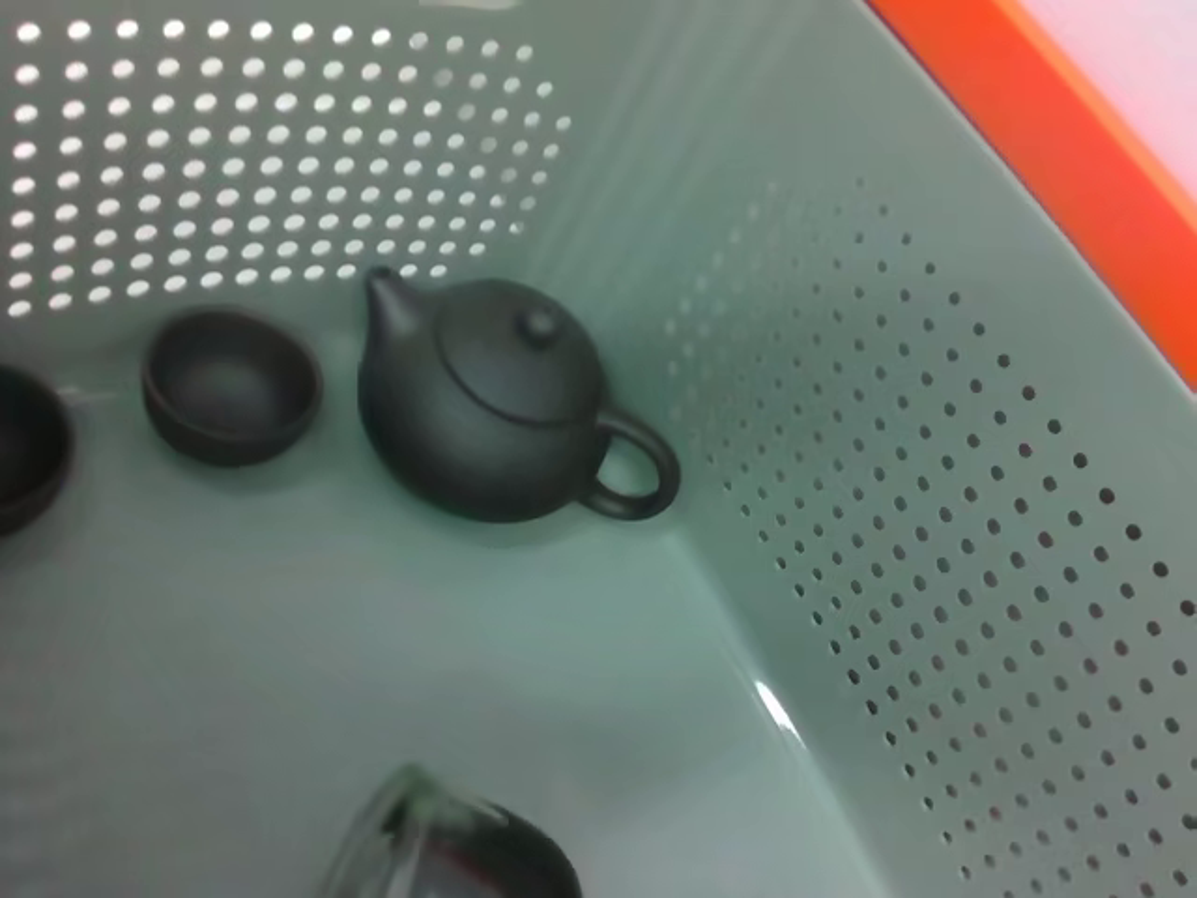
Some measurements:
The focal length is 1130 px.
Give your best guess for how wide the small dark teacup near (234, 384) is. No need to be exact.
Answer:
5 centimetres
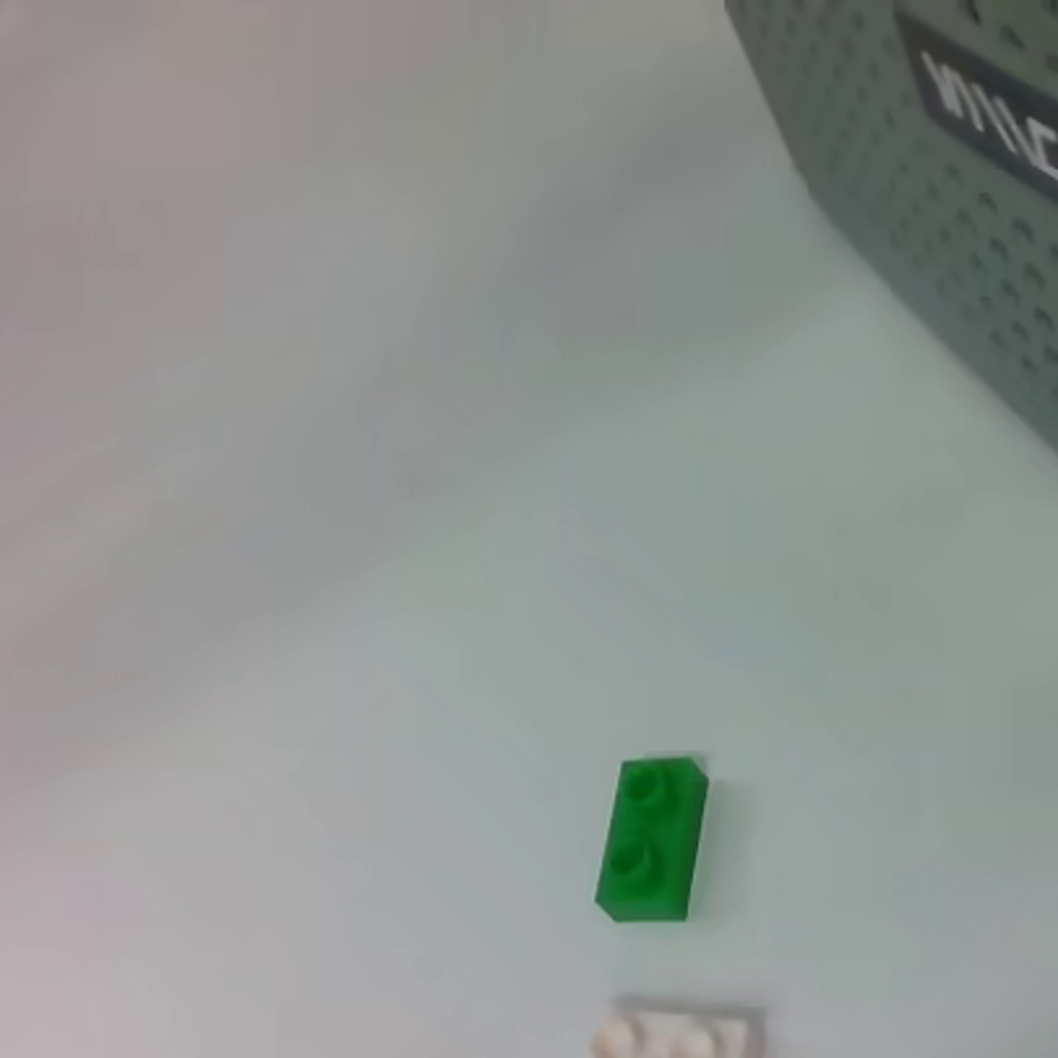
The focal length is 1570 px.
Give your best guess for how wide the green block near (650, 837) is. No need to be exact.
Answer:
2 centimetres
